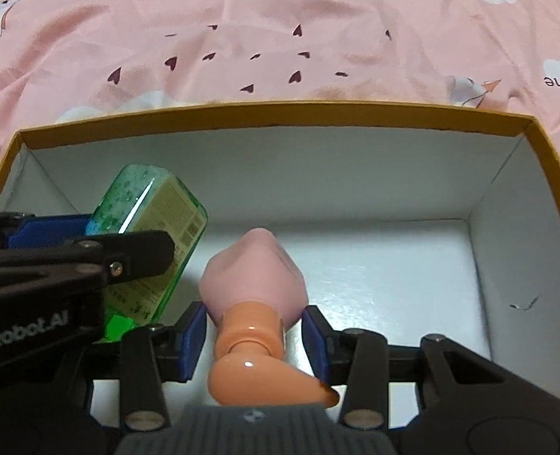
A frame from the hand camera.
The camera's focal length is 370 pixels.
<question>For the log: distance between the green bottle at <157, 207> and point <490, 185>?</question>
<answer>~21.1 cm</answer>
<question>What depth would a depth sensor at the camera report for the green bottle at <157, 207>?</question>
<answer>~15.2 cm</answer>
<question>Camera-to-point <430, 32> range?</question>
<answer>~34.1 cm</answer>
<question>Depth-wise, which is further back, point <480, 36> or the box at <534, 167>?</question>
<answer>point <480, 36></answer>
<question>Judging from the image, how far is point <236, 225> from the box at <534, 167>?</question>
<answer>~20.2 cm</answer>
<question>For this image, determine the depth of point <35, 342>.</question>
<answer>~6.7 cm</answer>
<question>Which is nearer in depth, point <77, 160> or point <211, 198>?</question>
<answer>point <77, 160></answer>
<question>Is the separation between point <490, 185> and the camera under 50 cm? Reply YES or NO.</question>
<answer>YES</answer>
